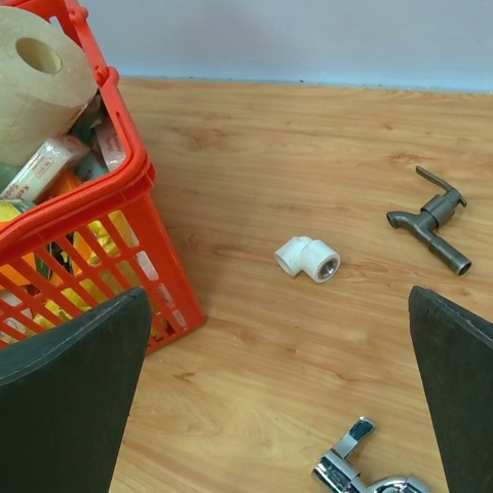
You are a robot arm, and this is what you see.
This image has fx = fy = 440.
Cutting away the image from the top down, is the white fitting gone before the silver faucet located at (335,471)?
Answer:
yes
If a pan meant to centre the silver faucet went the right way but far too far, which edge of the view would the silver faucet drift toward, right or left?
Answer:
left
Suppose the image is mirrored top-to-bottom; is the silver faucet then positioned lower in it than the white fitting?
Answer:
no
